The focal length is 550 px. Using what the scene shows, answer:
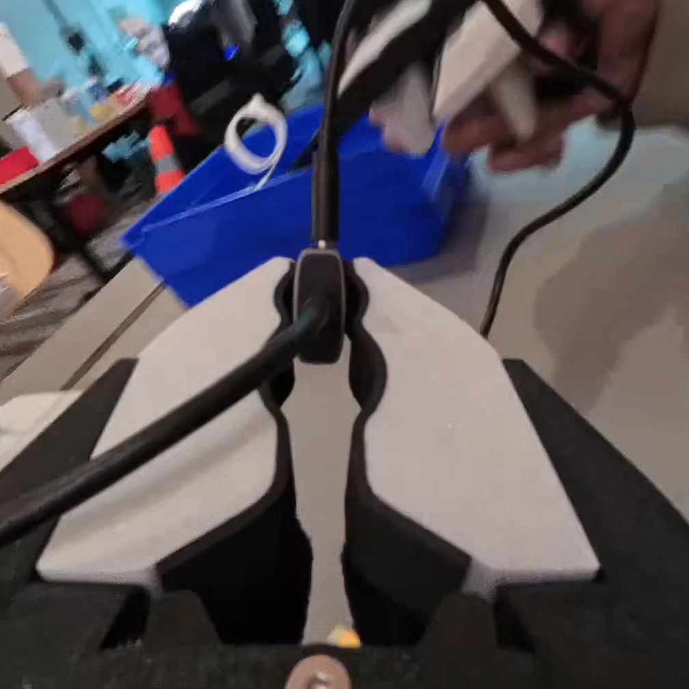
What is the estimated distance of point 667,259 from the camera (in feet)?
1.00

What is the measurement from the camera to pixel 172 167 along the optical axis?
2109 mm

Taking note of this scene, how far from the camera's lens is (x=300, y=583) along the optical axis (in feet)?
0.82

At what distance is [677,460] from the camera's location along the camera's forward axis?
0.22 m

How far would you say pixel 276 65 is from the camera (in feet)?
12.16

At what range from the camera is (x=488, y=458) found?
3.08 inches

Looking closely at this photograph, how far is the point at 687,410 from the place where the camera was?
23.3cm

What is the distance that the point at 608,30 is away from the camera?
0.27 m

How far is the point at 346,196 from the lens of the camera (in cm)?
39.8
